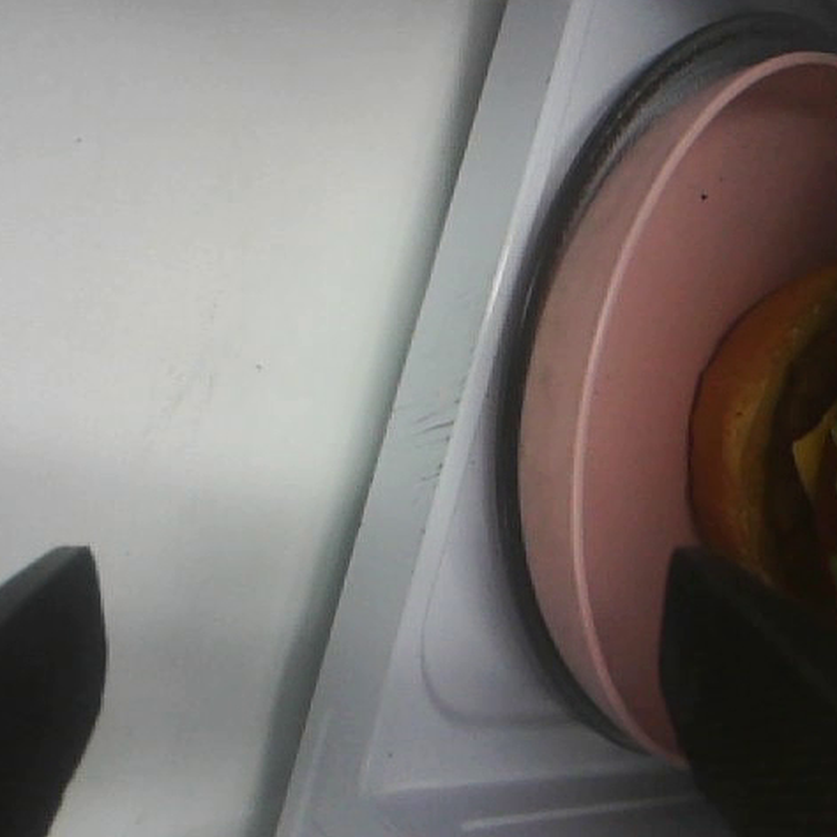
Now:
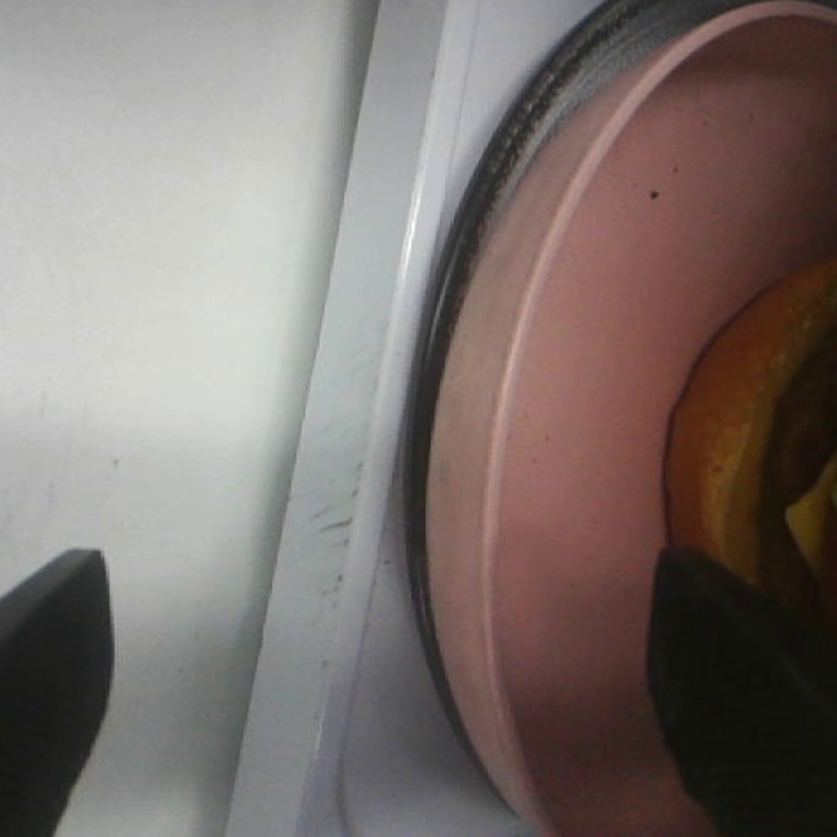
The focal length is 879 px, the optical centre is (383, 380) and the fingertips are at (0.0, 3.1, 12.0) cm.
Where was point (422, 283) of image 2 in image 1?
[525, 242]
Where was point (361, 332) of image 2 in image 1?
[469, 280]
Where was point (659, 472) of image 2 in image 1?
[686, 422]
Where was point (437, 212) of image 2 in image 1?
[540, 189]
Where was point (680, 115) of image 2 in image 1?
[728, 138]
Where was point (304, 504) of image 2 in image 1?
[408, 413]
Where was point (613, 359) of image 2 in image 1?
[661, 325]
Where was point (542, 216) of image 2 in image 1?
[631, 205]
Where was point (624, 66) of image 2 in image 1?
[689, 93]
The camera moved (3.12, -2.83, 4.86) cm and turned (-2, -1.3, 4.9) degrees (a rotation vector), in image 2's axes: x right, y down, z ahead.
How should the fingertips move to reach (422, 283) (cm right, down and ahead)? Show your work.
Same point in image 1: (525, 242)
Lens distortion: small
Corrected for the turn = (525, 242) rotated by (2, 1.3, -4.9) degrees = (533, 197)
Parallax in x = 533 - 422 = 111 px
Pixels from centre = 533 - 383 = 150 px
Depth = (focal length * move right - pixels from centre * move ahead) / parallax = (879 * 3.12 - 150 * 4.86) / 111 = (2742.48 - 729) / 111 = 2013.48 / 111 = 18.1 cm
Right of the camera = (x - centre x) * depth / focal length = (422 - 383) * 18.1 / 879 = 0.8 cm
Down from the camera = (y - centre y) * depth / focal length = (283 - 380) * 18.1 / 879 = -2.0 cm
Offset = (right, down, depth) - fingertips = (0.8, -2.0, 18.1) - (0.0, 3.1, 12.0) = (0.8, -5.1, 6.1) cm
Between the fingers? no
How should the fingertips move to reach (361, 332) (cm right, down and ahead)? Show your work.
Same point in image 1: (469, 280)
Lens distortion: small
Corrected for the turn = (469, 280) rotated by (2, 1.3, -4.9) degrees = (479, 241)
Parallax in x = 479 - 361 = 118 px
Pixels from centre = 479 - 383 = 96 px
Depth = (focal length * move right - pixels from centre * move ahead) / parallax = (879 * 3.12 - 96 * 4.86) / 118 = (2742.48 - 466.56) / 118 = 2275.92 / 118 = 19.3 cm
Right of the camera = (x - centre x) * depth / focal length = (361 - 383) * 19.3 / 879 = -0.5 cm
Down from the camera = (y - centre y) * depth / focal length = (332 - 380) * 19.3 / 879 = -1.1 cm
Offset = (right, down, depth) - fingertips = (-0.5, -1.1, 19.3) - (0.0, 3.1, 12.0) = (-0.5, -4.2, 7.3) cm
Between the fingers? no
